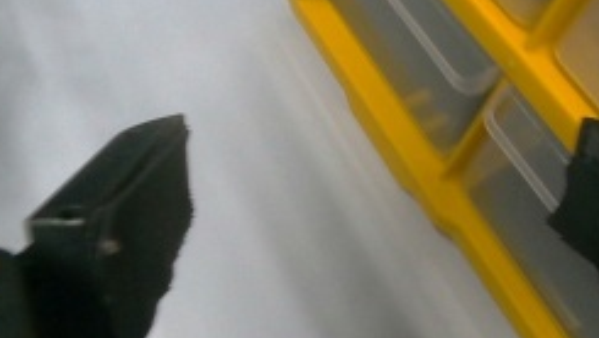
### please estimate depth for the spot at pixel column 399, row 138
Approx. 24.5 centimeters

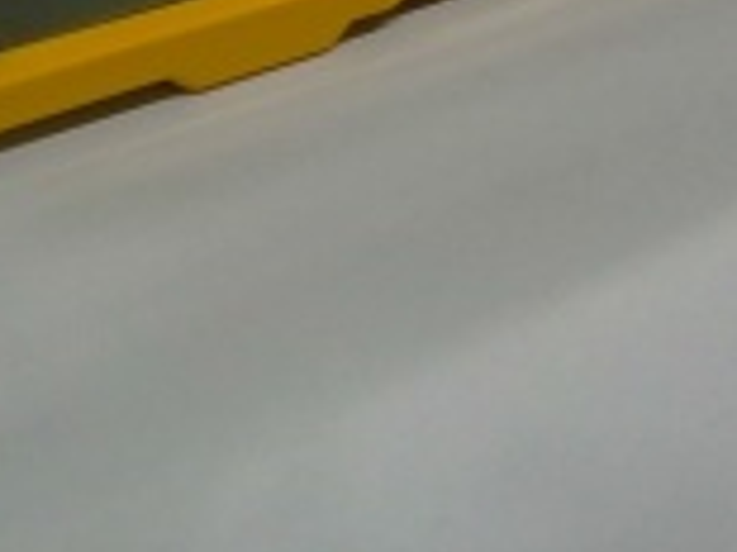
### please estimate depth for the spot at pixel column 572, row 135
Approx. 30.5 centimeters

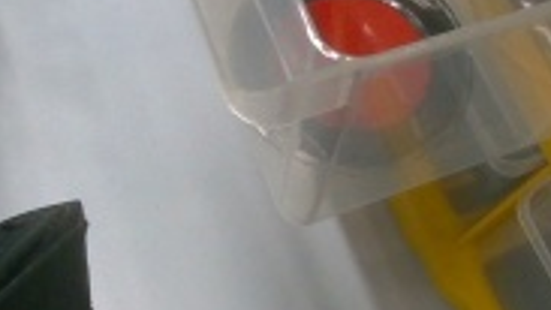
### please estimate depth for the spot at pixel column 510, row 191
Approx. 20.9 centimeters

